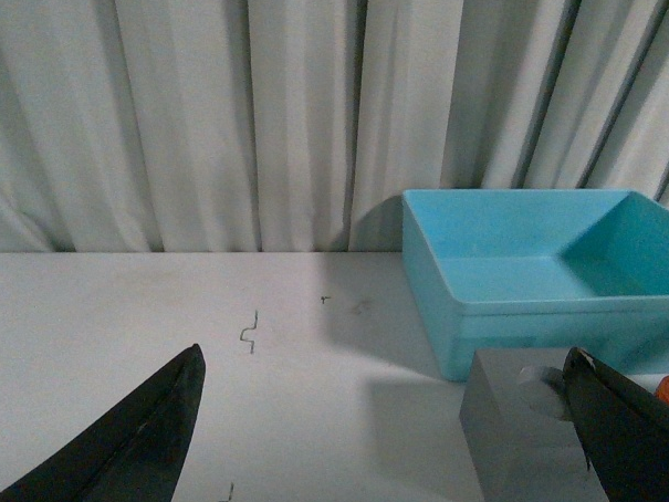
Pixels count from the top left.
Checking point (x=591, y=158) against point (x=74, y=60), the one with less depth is point (x=74, y=60).
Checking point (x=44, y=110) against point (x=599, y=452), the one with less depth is point (x=599, y=452).
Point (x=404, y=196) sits 54.0 centimetres from the camera.
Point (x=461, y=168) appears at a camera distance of 57.2 centimetres.
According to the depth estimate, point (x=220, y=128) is 51.3 centimetres from the camera.
